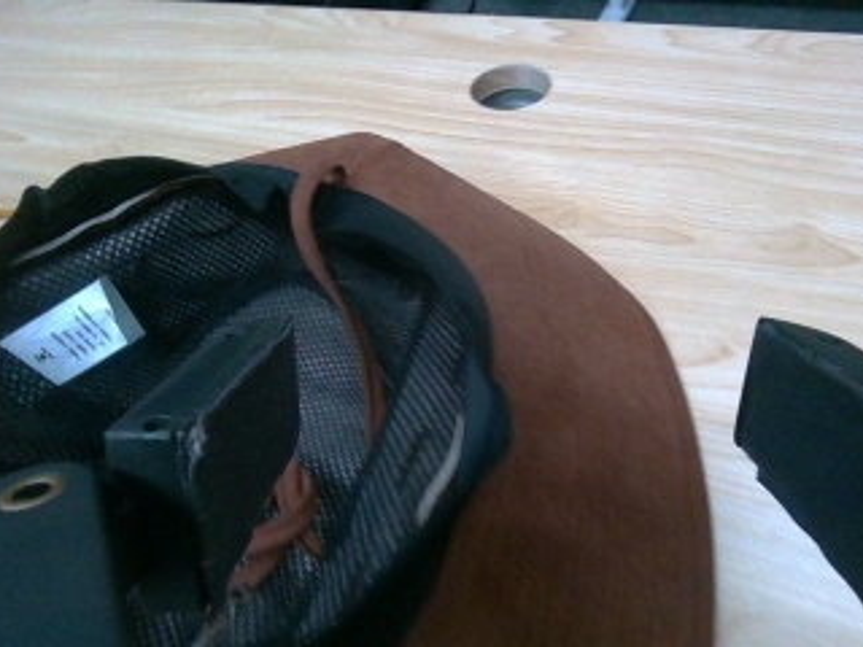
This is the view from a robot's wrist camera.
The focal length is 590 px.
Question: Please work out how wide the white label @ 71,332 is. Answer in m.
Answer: Roughly 0.026 m.

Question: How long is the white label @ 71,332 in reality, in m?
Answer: Roughly 0.041 m.

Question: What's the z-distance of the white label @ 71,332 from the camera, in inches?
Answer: Estimated at 8.6 in.

